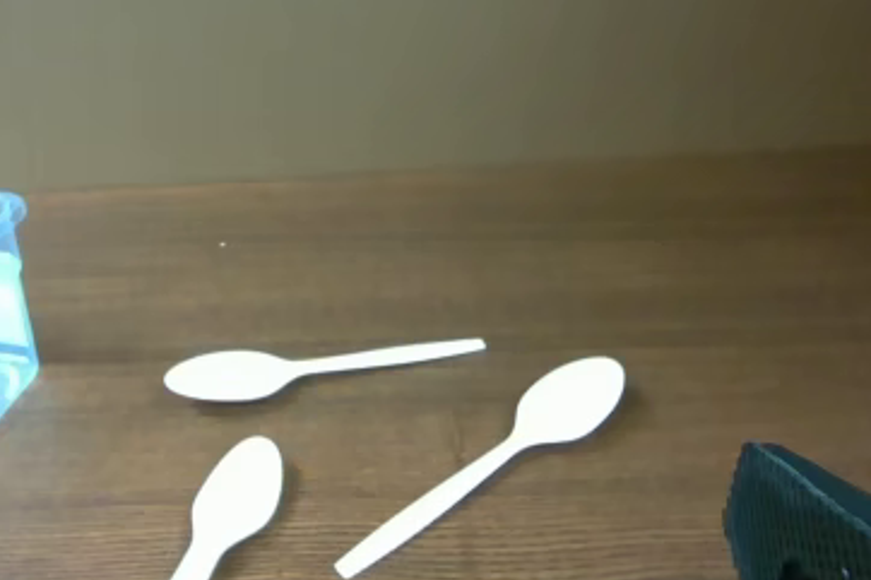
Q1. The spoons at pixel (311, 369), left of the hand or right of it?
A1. left

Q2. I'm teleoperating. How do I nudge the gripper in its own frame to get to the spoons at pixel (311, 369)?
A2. 2.2 cm left / 18.5 cm down / 26.3 cm forward

